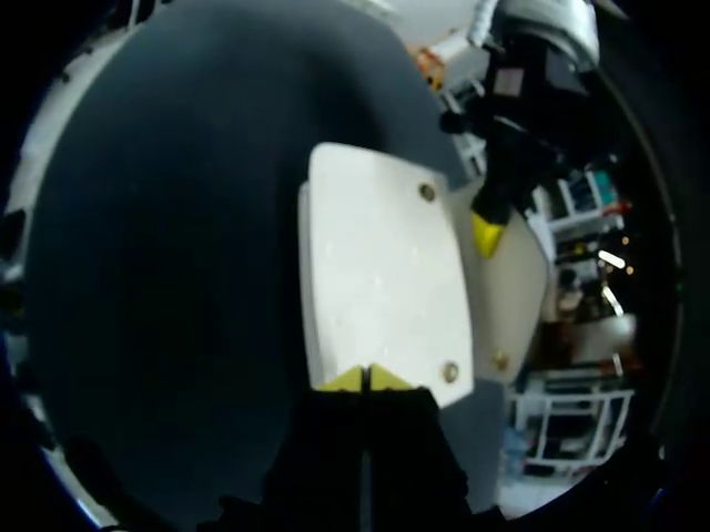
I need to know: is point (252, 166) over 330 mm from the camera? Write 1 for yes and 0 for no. 0
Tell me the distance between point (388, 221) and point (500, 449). Approx. 646 mm.
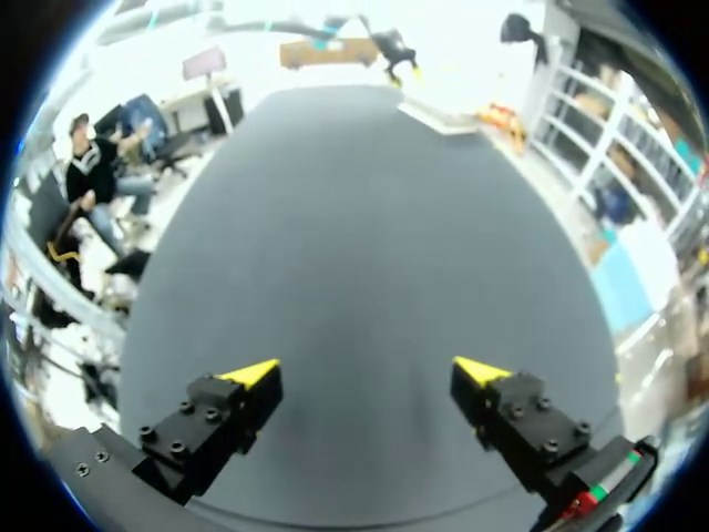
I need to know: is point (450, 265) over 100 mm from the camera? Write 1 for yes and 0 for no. 1
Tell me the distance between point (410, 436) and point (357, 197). Approx. 283 mm.
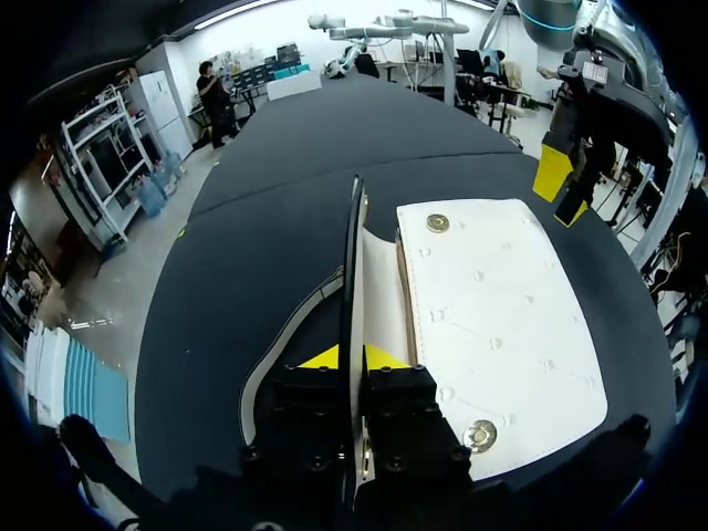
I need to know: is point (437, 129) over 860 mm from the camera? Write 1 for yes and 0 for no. 0
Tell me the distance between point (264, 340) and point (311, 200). Approx. 199 mm.
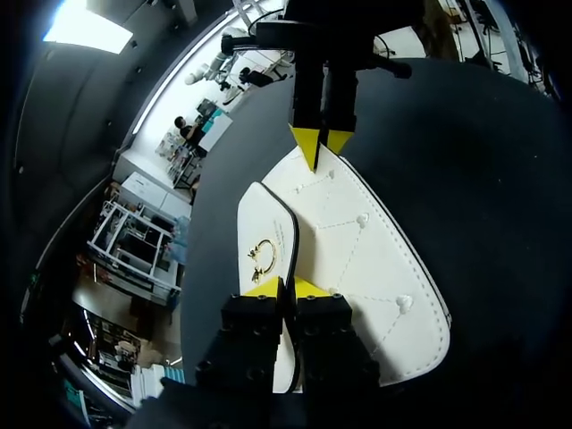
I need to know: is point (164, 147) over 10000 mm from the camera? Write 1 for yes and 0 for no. 0
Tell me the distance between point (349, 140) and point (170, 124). Approx. 5761 mm.
